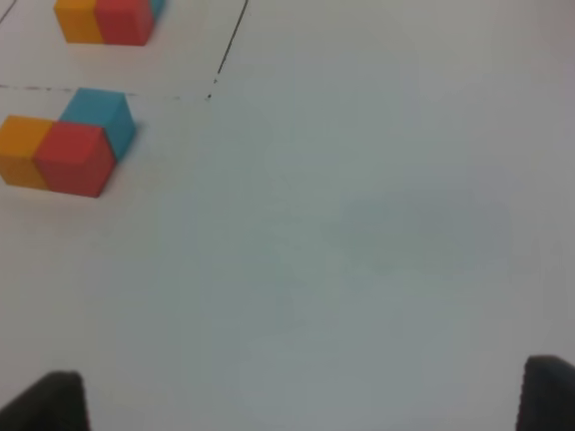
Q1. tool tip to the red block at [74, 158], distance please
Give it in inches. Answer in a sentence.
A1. Measured from the fingertips, the red block at [74, 158] is 14.7 inches away.

